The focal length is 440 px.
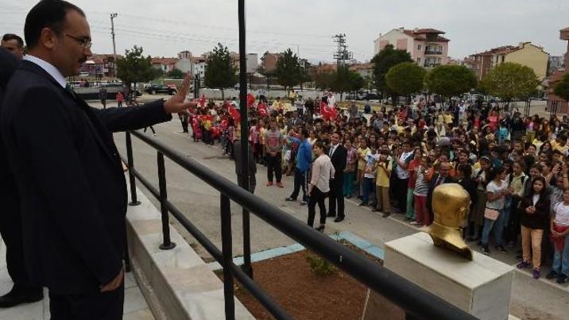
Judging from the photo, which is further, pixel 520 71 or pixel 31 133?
pixel 520 71

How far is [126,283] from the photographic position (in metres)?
3.25

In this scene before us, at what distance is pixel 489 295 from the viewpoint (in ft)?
7.54

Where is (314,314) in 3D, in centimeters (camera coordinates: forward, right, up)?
(465, 31, -163)

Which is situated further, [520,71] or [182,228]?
[520,71]

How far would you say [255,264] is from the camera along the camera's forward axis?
6200 millimetres

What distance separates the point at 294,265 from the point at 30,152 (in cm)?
505

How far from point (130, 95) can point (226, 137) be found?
24983 mm

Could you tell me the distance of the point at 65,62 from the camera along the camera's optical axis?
1646mm

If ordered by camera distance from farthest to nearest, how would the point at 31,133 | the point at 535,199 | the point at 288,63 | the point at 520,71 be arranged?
the point at 288,63 → the point at 520,71 → the point at 535,199 → the point at 31,133

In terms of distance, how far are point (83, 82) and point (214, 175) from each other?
6072 cm

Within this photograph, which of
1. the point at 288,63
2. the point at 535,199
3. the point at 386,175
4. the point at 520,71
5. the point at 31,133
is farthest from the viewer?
the point at 288,63

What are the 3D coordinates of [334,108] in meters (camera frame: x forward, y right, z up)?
(19.35, 2.21, 2.26)

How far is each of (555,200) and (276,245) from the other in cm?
446

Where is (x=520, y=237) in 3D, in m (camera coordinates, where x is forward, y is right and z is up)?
(8.14, 4.34, -1.43)

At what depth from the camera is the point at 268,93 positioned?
56293mm

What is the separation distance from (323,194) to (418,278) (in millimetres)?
5920

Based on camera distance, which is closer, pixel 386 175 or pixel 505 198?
pixel 505 198

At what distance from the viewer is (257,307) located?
14.7 ft

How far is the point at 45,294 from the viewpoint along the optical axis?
3.07 metres

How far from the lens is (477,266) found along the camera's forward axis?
2340mm

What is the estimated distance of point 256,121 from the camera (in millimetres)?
15889

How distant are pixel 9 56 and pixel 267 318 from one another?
3.03 meters
